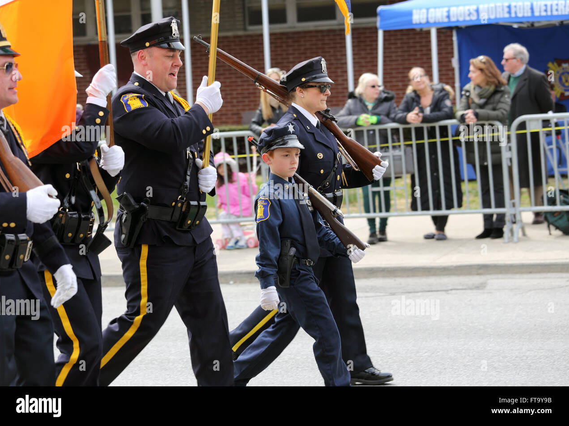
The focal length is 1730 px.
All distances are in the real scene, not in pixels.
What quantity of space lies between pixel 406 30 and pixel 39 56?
28655 millimetres

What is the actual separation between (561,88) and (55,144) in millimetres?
21530

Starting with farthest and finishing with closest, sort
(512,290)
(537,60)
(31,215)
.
(537,60)
(512,290)
(31,215)

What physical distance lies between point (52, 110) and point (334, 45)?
2932 centimetres

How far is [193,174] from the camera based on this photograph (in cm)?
899

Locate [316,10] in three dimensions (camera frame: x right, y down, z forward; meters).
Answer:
(0.70, -4.46, 37.97)

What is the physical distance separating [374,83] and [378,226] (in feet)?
9.18

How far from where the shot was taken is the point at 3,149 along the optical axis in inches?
272

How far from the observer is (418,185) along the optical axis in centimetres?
2006

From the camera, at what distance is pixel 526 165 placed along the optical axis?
828 inches

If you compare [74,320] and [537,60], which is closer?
[74,320]

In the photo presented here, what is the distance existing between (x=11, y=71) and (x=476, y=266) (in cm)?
1071

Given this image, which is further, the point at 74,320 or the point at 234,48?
the point at 234,48

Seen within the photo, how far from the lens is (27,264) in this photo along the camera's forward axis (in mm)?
7082

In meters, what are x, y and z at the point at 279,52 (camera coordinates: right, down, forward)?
(-0.12, -3.54, 38.09)

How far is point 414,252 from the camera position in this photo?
19141mm

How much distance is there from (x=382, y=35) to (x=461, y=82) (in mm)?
1937

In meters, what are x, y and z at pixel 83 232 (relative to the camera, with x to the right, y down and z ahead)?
(-0.97, 0.09, 8.34)

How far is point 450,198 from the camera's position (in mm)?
20016

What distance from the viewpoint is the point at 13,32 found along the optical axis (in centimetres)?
844

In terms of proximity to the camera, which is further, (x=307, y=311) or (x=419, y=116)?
(x=419, y=116)

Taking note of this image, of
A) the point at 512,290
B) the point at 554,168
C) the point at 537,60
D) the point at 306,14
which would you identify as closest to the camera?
the point at 512,290

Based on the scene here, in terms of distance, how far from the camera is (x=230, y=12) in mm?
38218
